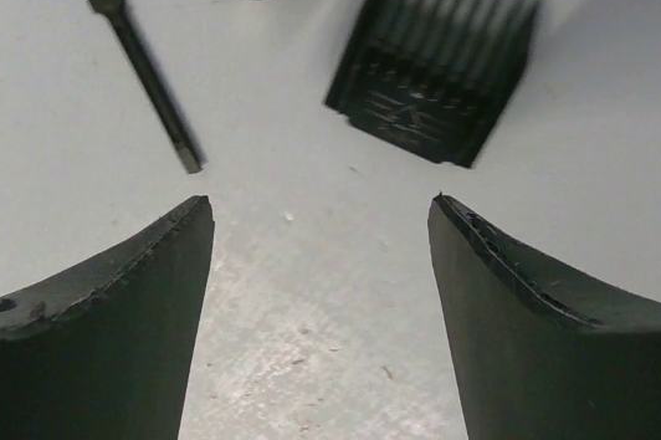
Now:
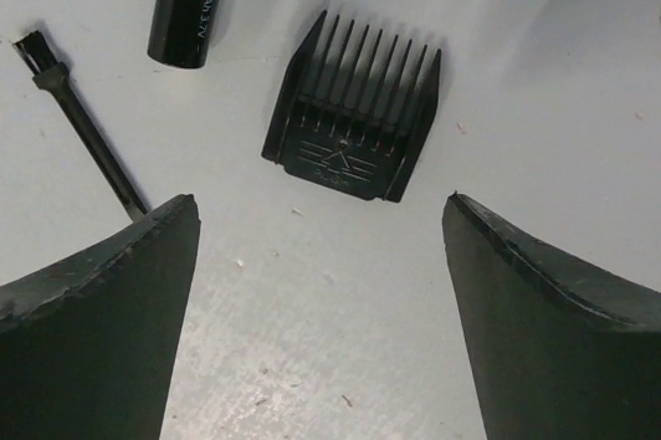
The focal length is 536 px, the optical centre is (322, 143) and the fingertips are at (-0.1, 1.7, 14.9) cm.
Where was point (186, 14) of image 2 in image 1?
out of view
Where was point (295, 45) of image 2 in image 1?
out of view
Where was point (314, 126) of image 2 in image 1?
[385, 74]
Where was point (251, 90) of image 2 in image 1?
[320, 26]
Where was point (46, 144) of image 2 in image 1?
[99, 73]
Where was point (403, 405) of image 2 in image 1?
[447, 385]
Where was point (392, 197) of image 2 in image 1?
[463, 162]
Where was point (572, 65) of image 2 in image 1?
out of view
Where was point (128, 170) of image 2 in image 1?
[180, 109]
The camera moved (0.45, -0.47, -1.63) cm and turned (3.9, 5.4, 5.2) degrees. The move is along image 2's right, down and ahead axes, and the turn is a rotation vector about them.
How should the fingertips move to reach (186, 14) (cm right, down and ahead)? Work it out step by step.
Match in image 1: out of view, so can't triangulate
Estimated depth ≈ 15.7 cm
Right of the camera = (x − centre x) × depth ÷ focal length = (186 − 322) × 15.7 ÷ 536 = -4.0 cm
Down from the camera = (y − centre y) × depth ÷ focal length = (14 − 143) × 15.7 ÷ 536 = -3.8 cm
From the fingertips = (right, down, depth) − fingertips = (-4.0, -3.8, 15.7) − (-0.1, 1.7, 14.9) = (-3.9, -5.5, 0.8) cm
Would the fingertips close on that exact spot? no
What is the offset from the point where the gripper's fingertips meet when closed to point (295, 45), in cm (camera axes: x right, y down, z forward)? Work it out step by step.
Match in image 1: out of view, so can't triangulate
Estimated depth ≈ 17.3 cm
Right of the camera = (x − centre x) × depth ÷ focal length = (295 − 322) × 17.3 ÷ 536 = -0.9 cm
Down from the camera = (y − centre y) × depth ÷ focal length = (45 − 143) × 17.3 ÷ 536 = -3.2 cm
From the fingertips = (right, down, depth) − fingertips = (-0.9, -3.2, 17.3) − (-0.1, 1.7, 14.9) = (-0.8, -4.9, 2.4) cm
Would the fingertips close on that exact spot? no
